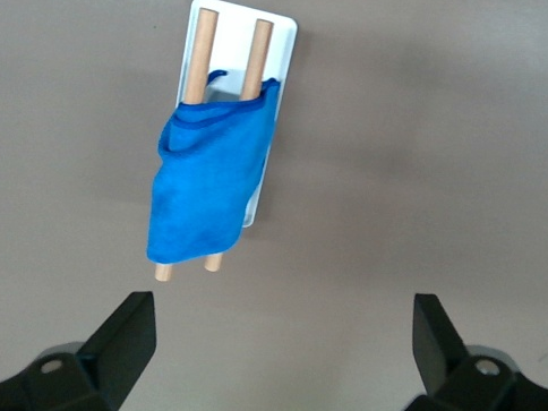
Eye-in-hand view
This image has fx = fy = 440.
end effector tip to the rods at <205, 48> distance: 225mm
end effector tip to the towel at <208, 178> distance: 215mm
